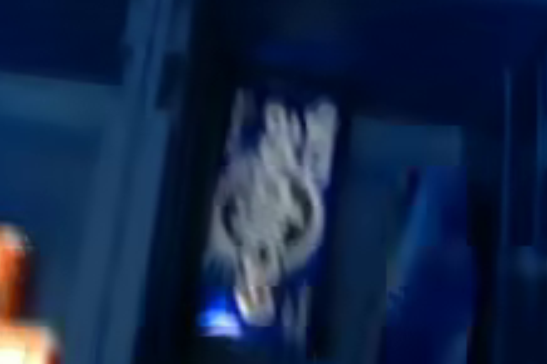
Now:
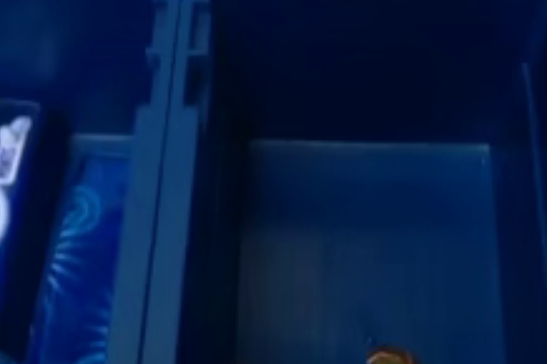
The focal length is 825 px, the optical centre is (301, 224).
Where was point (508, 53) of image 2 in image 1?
out of view
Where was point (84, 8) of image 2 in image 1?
[448, 23]
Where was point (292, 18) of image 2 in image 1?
out of view
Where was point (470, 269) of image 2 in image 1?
out of view
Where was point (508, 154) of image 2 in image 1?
out of view
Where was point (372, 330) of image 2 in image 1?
out of view
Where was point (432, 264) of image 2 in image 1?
out of view
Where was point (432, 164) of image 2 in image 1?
out of view
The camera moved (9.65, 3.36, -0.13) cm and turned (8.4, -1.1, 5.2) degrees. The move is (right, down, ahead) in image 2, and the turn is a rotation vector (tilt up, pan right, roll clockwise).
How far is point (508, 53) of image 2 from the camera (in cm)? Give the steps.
Same point in image 1: out of view, so can't triangulate
Estimated depth ≈ 22.9 cm
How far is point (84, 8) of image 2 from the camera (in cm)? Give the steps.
Same point in image 1: (448, 23)
Lens distortion: small
Corrected for the turn = (448, 23) rotated by (-8.4, 1.1, -5.2) degrees = (447, 134)
Shift in x = 447 - 84 = 363 px
Pixels from centre = 447 - 301 = 146 px
Depth = (focal length × move right - pixels from centre × move ahead) / shift = (825 × 9.65 - 146 × (-0.13)) / 363 = (7961.25 - (-18.98)) / 363 = 7980.23 / 363 = 22.0 cm
